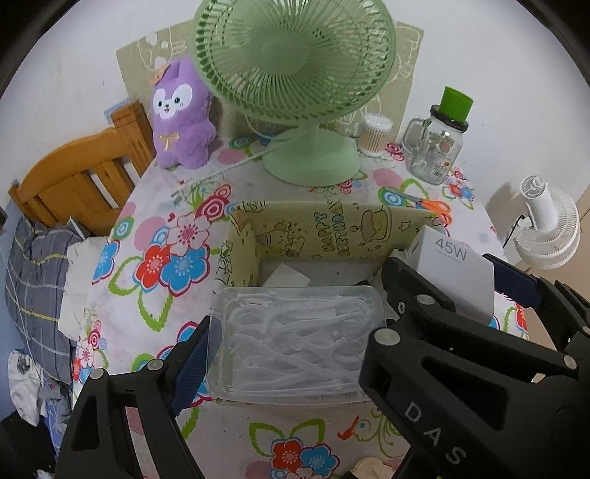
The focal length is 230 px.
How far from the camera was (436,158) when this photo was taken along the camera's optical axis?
1.015ft

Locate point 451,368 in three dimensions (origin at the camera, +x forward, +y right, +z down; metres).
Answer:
(0.048, 0.044, 0.032)

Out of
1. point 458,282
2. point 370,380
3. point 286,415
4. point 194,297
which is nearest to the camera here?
point 370,380

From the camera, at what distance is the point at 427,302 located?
73 mm

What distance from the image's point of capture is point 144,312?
0.768 ft

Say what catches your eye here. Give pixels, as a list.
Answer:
- clear floss-pick box [295, 342]

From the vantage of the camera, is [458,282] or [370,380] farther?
[458,282]

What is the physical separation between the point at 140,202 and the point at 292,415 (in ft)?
1.349

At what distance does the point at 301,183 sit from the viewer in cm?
34.1

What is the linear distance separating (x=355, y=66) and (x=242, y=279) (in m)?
0.227

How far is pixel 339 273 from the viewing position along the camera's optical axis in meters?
0.255

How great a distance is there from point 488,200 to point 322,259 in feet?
2.393

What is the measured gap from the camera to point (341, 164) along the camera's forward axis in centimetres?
35.1

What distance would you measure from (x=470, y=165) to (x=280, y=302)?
66.6 cm

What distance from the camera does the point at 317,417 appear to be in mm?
184

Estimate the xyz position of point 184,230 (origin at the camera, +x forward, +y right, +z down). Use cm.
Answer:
(29.9, -16.5, -4.0)

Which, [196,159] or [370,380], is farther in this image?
[196,159]

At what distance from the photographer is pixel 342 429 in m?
0.176
